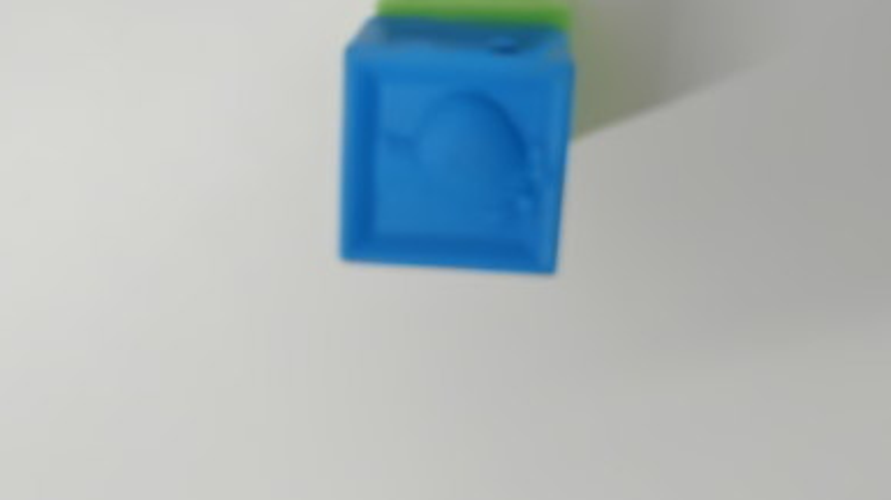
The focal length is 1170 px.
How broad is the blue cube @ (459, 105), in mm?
52 millimetres
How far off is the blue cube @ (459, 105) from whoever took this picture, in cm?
27.6 centimetres
